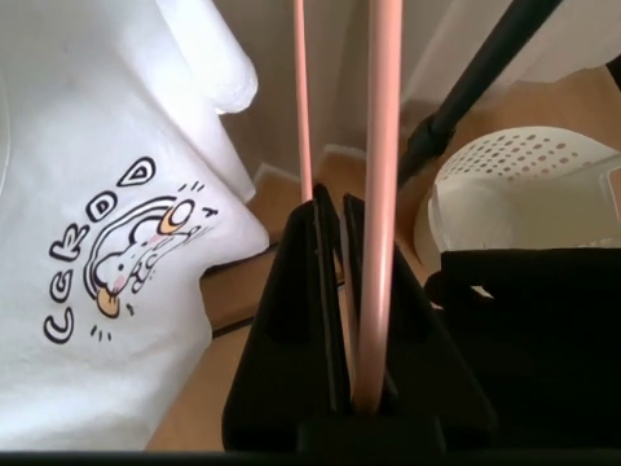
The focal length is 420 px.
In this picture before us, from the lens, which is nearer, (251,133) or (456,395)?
(456,395)

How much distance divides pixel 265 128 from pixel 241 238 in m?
0.325

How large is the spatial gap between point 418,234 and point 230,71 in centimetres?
74.7

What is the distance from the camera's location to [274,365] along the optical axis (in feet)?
0.268

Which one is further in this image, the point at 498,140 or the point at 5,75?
the point at 498,140

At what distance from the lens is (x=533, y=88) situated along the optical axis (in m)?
1.342

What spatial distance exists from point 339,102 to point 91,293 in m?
0.735

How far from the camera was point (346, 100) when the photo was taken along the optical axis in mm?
954

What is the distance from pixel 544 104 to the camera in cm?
132.8

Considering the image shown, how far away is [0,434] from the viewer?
0.280 metres

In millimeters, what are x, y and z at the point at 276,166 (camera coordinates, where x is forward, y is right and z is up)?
(1158, -93, 183)

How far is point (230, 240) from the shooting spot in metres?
0.660

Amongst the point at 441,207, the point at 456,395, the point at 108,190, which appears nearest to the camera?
the point at 456,395

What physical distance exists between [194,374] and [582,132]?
4.427ft

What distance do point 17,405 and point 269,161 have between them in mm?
901

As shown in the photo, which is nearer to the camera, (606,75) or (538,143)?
(538,143)

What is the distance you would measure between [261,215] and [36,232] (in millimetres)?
919

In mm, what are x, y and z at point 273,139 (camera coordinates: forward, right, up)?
(971, -84, 216)

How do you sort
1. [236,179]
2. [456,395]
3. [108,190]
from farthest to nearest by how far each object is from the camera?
[236,179]
[108,190]
[456,395]

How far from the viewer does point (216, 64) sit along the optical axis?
0.410 metres

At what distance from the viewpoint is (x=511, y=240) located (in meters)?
1.206

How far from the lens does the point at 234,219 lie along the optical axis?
59.3 centimetres

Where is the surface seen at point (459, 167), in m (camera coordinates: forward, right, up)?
(1.097, 0.386, 0.169)
